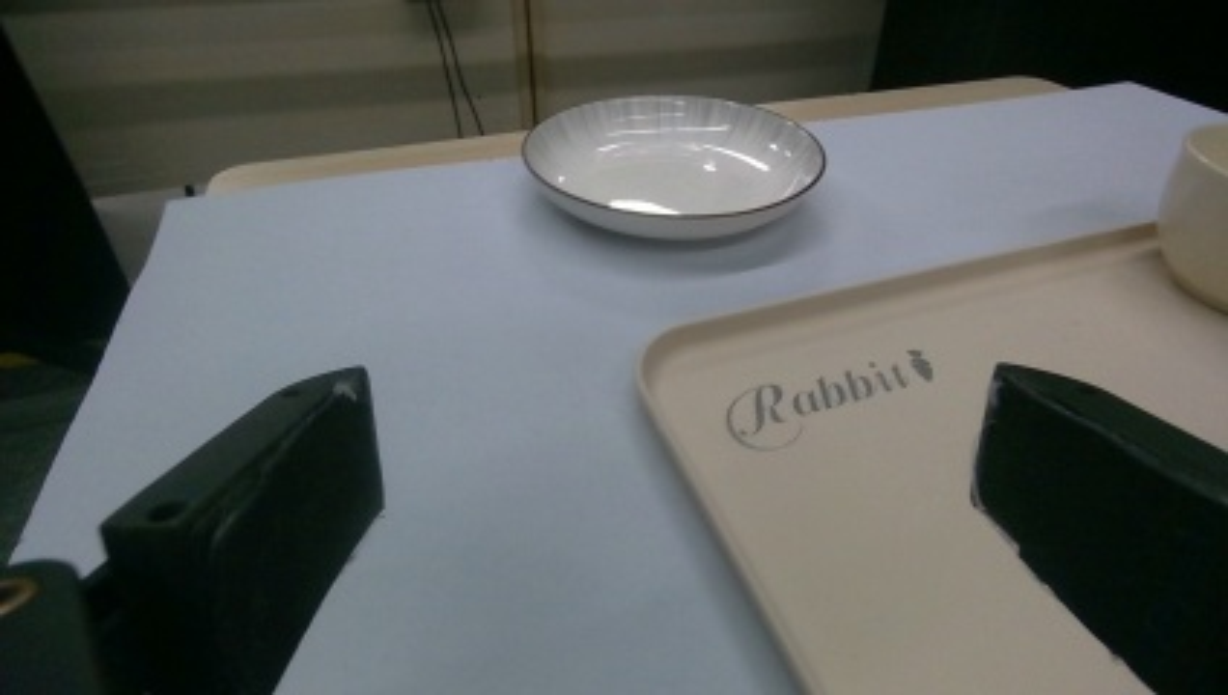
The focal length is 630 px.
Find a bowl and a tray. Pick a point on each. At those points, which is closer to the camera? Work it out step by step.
Bowl: pixel (667, 166), depth ≈ 41.7 cm
Tray: pixel (812, 395), depth ≈ 25.9 cm
Comparison: 25.9 < 41.7
Answer: tray
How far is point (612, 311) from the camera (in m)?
0.307
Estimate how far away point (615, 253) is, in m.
0.346
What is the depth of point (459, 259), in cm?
34.1
